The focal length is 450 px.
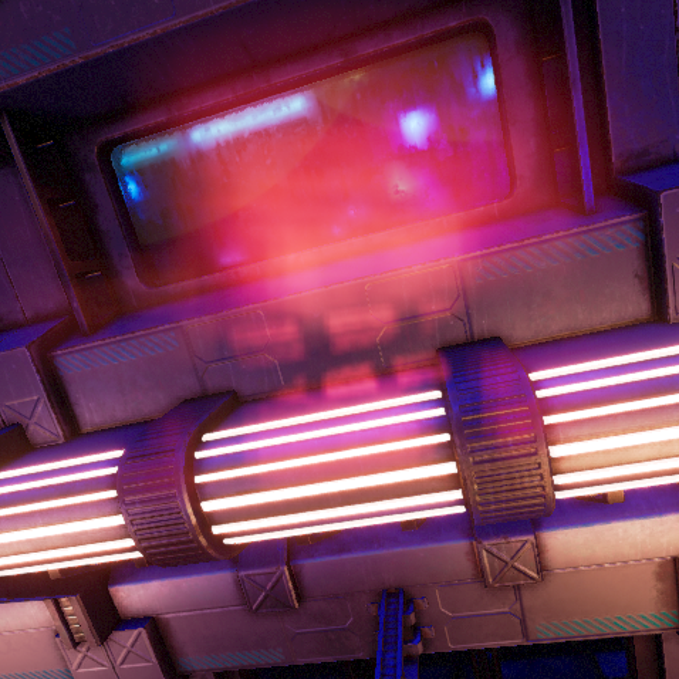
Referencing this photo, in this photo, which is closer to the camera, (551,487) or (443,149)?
(551,487)

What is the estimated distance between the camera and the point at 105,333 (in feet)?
11.3

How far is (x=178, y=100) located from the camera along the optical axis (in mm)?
3418

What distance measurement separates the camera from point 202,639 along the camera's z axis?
3831 mm

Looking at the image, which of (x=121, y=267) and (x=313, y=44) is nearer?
(x=313, y=44)

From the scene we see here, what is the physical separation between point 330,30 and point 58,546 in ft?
12.0

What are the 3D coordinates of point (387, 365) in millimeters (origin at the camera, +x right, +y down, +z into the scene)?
(326, 183, 3054)

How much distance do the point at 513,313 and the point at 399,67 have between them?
6.36ft

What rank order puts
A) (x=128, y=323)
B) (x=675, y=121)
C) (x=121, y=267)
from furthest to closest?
(x=121, y=267) > (x=128, y=323) > (x=675, y=121)

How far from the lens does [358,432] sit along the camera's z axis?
2.35 meters

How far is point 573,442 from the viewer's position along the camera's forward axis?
212 cm

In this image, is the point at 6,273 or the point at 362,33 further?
the point at 6,273

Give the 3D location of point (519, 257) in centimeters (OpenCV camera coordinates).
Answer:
(111, -50, 278)

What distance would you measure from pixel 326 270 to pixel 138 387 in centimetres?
162

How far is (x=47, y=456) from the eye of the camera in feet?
10.3

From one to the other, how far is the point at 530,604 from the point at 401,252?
110 inches

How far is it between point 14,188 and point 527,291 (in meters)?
3.85

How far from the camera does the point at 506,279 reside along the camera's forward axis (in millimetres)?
2814

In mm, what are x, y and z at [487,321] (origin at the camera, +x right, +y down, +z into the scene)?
(956, -109, 2889)

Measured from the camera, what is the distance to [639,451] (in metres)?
2.08

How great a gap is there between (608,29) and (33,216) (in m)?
4.22

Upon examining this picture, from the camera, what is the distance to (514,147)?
313cm

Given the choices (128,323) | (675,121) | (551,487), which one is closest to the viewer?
(551,487)
